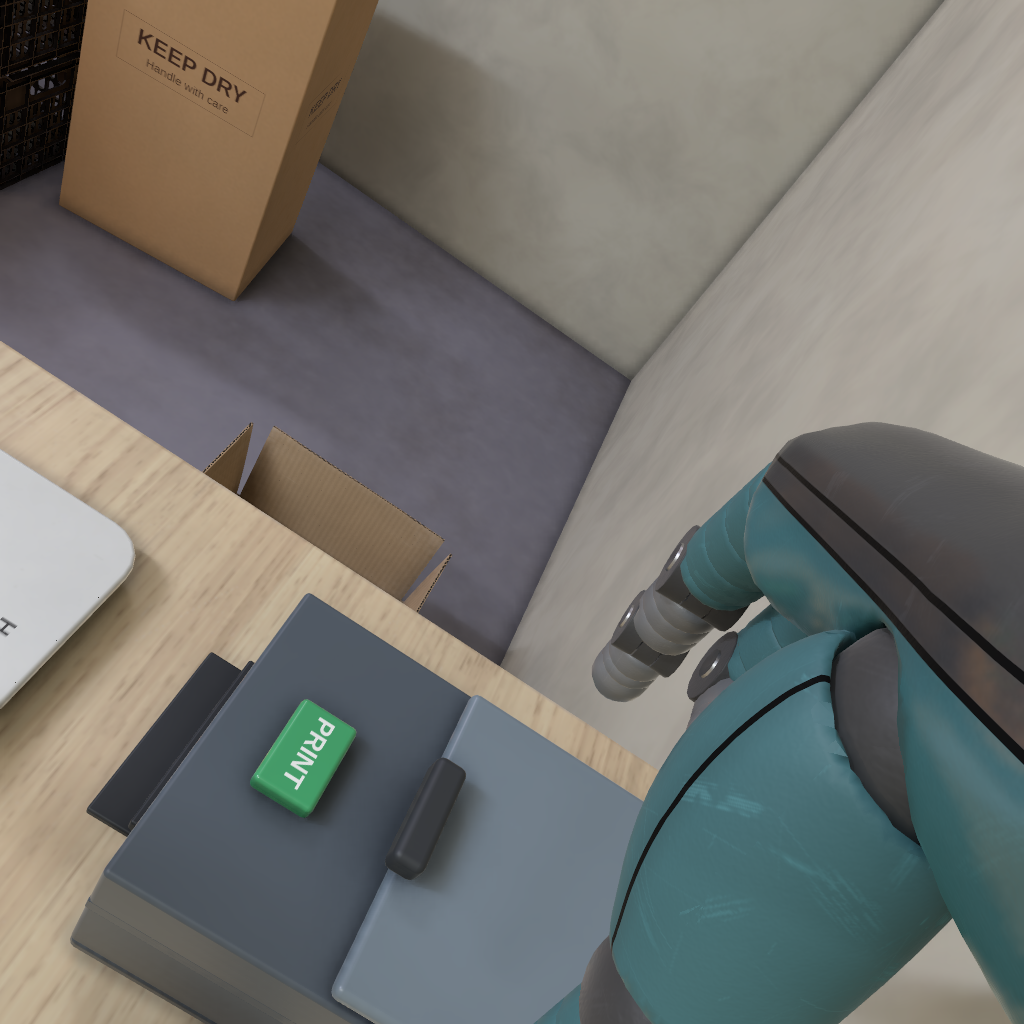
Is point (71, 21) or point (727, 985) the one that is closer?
point (727, 985)

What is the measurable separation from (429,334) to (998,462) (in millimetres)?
1950

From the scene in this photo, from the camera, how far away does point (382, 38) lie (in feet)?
6.401

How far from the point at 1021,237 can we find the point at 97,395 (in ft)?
4.399

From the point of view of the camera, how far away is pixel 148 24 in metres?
1.427

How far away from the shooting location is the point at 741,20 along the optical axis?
1707 mm

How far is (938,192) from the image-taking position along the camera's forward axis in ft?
3.156

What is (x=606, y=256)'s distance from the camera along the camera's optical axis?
208.8 centimetres

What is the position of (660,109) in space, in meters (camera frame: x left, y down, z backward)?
(-0.306, -0.828, -1.852)

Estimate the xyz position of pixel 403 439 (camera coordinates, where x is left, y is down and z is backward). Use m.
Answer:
(0.213, -0.142, -1.768)

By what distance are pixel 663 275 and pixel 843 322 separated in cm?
113.7

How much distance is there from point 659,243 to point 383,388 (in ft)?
2.361

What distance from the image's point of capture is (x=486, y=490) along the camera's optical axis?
5.887 feet

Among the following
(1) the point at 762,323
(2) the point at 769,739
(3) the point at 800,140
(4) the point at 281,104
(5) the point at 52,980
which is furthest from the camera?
(3) the point at 800,140

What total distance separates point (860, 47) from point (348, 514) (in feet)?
4.309

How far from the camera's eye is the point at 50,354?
4.904ft

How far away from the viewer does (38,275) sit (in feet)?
5.181

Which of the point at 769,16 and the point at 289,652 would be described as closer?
the point at 289,652

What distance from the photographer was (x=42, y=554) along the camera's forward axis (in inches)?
14.76

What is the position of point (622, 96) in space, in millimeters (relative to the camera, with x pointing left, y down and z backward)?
(-229, -859, -1861)

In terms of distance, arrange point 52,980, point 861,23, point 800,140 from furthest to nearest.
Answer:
point 800,140, point 861,23, point 52,980

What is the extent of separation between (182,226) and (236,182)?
161mm

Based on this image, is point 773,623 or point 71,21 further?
point 71,21
